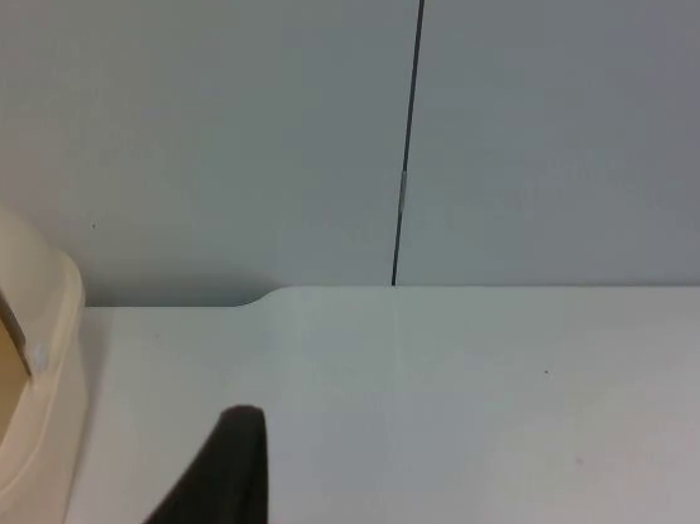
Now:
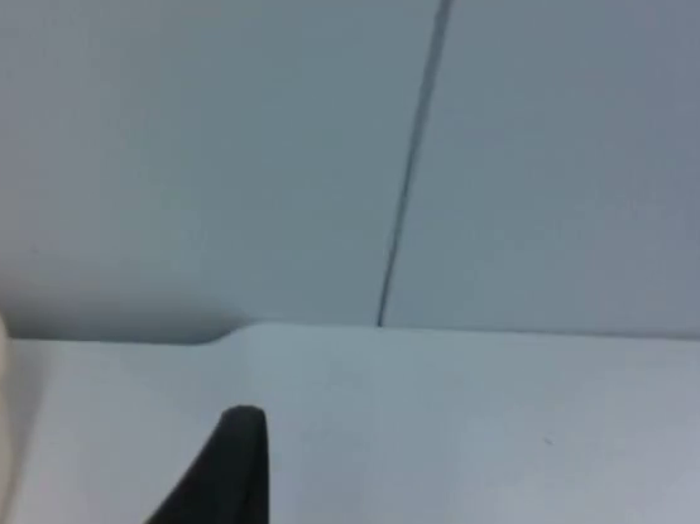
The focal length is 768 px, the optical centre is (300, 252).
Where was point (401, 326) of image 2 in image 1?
[413, 285]
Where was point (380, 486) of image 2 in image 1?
[400, 411]
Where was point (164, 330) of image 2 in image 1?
[205, 298]
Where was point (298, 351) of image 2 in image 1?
[323, 309]
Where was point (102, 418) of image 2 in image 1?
[158, 367]
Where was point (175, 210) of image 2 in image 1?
[213, 183]
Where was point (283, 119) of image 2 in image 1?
[303, 95]
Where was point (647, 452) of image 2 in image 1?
[632, 376]
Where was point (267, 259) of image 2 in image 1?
[293, 225]
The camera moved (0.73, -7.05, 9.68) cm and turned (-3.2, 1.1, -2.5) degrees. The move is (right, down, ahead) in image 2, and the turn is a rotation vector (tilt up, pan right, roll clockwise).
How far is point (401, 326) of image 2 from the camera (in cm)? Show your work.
Match in image 1: (413, 285)
Lens distortion: small
With the camera's turn undone = (413, 285) rotated by (3.2, -1.1, 2.5) degrees = (397, 247)
Shift in y = 247 - 326 = -79 px
Pixels from centre = 247 - 252 = -5 px
Depth = (focal length · move down - pixels from centre · move ahead) / shift = (768 · (-7.05) - (-5) · 9.68) / (-79) = (-5414.4 - (-48.4)) / (-79) = -5366 / (-79) = 67.9 cm
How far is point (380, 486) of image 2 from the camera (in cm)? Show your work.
Match in image 1: (400, 411)
Lens distortion: small
With the camera's turn undone = (400, 411) rotated by (3.2, -1.1, 2.5) degrees = (378, 370)
Shift in y = 370 - 486 = -116 px
Pixels from centre = 370 - 252 = 118 px
Depth = (focal length · move down - pixels from centre · move ahead) / shift = (768 · (-7.05) - 118 · 9.68) / (-116) = (-5414.4 - 1142.24) / (-116) = -6556.64 / (-116) = 56.5 cm
